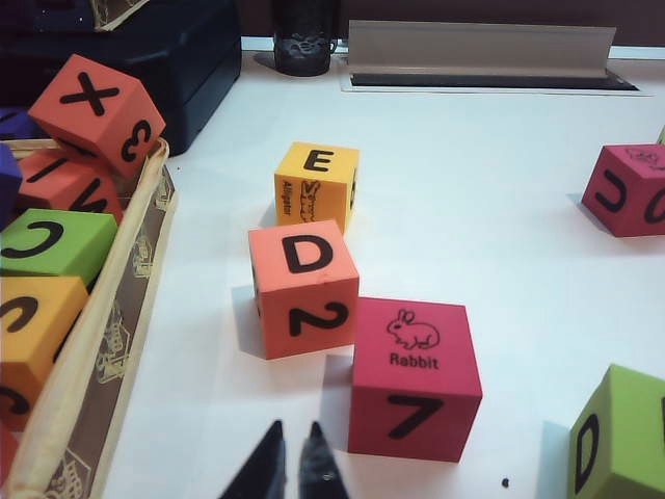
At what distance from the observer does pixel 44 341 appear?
195mm

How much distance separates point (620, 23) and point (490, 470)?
0.71 meters

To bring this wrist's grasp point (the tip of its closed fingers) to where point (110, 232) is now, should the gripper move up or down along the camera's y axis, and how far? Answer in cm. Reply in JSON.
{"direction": "up", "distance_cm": 4.8}

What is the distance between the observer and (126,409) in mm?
229

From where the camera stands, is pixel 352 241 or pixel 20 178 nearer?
pixel 20 178

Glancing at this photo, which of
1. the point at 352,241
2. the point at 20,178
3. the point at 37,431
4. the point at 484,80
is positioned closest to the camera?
the point at 37,431

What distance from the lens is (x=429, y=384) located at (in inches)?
7.32

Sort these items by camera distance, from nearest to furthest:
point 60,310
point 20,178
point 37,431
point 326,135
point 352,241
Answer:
point 37,431 < point 60,310 < point 20,178 < point 352,241 < point 326,135

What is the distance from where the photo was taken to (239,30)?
578 millimetres

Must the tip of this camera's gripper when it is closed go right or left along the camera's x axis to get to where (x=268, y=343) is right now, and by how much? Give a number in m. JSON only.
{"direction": "left", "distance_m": 0.029}

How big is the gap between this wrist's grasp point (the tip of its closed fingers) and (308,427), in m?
0.14

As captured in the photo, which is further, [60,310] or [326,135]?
[326,135]

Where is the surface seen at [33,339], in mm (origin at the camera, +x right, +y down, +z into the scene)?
(-125, 36, 193)

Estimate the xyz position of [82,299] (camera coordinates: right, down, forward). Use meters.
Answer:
(-0.121, 0.023, 0.223)

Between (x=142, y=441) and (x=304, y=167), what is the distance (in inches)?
7.44

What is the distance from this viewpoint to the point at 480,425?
0.23 m

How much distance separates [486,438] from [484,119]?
39.2 centimetres

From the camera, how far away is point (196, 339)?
26.5 centimetres

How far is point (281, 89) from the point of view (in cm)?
57.5

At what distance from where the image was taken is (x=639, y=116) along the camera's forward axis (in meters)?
0.54

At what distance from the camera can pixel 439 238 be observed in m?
0.35

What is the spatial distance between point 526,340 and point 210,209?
0.24 m

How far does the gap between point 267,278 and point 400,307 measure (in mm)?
66

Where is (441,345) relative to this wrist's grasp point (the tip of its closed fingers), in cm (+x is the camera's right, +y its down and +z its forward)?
(5.2, 0.3, 10.7)

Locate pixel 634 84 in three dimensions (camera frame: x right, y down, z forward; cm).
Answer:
(39.0, -22.2, 63.1)

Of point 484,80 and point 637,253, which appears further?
point 484,80

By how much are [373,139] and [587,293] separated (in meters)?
0.25
